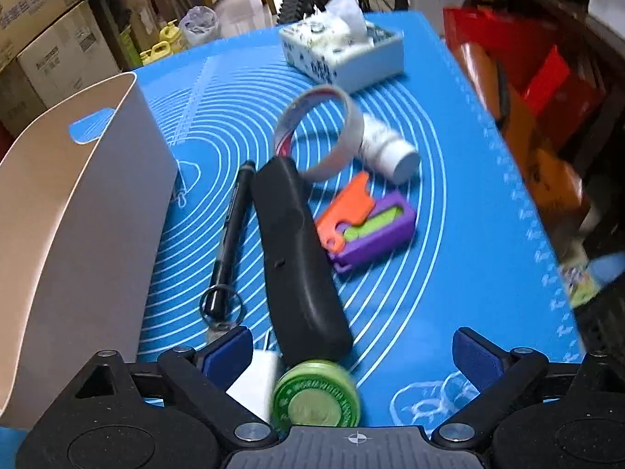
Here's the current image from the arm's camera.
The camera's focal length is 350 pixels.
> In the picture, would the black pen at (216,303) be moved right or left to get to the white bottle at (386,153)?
Right
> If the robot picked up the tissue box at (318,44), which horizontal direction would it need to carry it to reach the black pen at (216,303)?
Left
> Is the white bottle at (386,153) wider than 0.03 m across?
Yep
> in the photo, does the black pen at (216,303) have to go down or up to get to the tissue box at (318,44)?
Up
